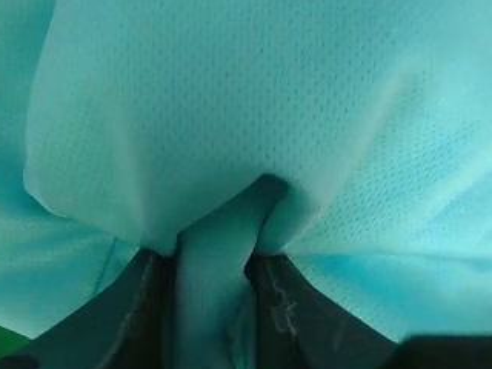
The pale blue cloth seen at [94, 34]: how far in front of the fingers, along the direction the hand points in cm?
1.3 cm
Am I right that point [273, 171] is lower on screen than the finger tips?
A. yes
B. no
B.
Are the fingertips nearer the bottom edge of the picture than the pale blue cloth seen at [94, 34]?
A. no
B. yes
B.
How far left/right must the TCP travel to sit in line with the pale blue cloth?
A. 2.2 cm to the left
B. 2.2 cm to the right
A.
